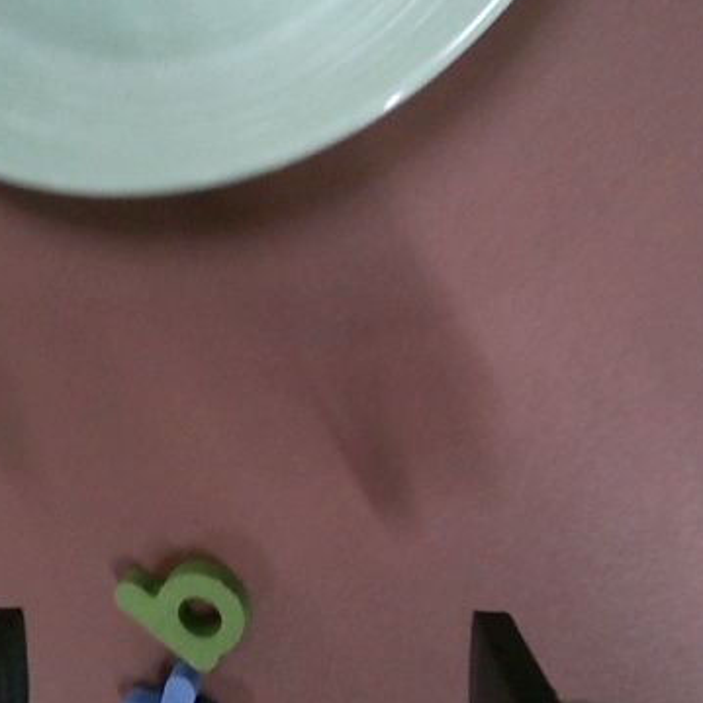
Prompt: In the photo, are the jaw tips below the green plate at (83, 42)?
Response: Yes

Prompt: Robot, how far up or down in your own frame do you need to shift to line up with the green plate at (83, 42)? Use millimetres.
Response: Up: 135 mm

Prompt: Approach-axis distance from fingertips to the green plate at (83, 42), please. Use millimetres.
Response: Approximately 19 mm

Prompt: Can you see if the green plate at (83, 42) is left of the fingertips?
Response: Yes

